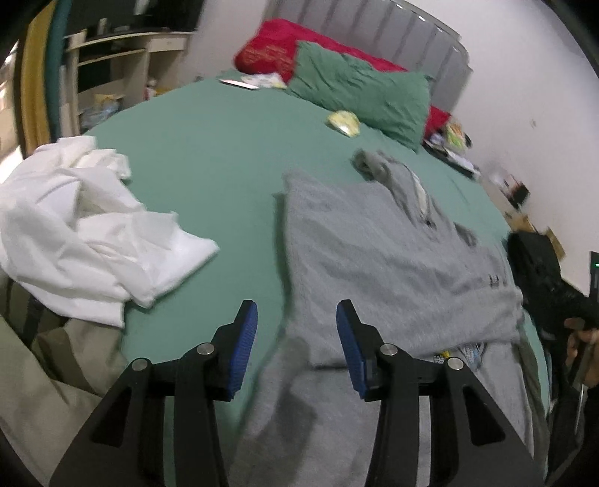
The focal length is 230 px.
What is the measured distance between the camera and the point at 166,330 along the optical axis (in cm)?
15.1

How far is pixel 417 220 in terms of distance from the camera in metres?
0.360

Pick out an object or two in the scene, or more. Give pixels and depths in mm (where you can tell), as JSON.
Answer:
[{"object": "crumpled white garment", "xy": [82, 232]}, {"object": "beige cloth", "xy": [45, 374]}, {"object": "grey headboard", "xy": [374, 29]}, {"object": "green pillow", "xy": [359, 93], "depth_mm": 730}, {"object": "grey hoodie", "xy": [393, 255], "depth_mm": 233}, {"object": "red pillow", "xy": [277, 49], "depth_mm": 780}]

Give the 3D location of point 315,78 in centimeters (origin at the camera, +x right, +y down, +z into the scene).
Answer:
(7.7, -68.9, 76.6)

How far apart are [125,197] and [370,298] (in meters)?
0.235

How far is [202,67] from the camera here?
1.156 meters

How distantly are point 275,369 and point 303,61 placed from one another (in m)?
1.089

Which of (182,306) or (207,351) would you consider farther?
(182,306)

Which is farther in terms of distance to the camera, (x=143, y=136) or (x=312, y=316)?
(x=143, y=136)

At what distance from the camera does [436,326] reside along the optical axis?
19.0 centimetres

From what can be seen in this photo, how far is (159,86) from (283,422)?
181.8 centimetres

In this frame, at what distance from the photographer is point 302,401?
136mm

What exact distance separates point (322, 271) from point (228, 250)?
9.4 centimetres

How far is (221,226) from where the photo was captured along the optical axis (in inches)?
9.36

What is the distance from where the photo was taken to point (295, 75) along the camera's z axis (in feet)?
2.637

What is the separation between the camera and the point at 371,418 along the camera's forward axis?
13.3cm

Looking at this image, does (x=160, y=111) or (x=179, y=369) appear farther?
(x=160, y=111)

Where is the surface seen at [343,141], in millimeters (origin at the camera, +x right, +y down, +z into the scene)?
(122, -271, 549)
